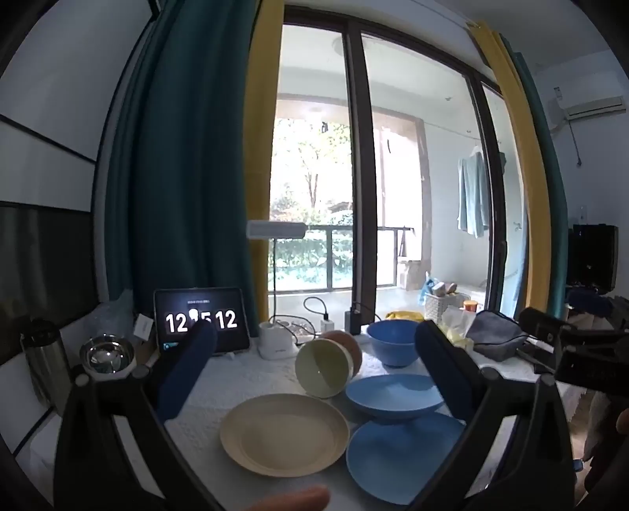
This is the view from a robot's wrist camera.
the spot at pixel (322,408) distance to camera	34.9 centimetres
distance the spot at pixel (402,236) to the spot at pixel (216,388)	236.6 centimetres
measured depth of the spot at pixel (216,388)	40.5 centimetres
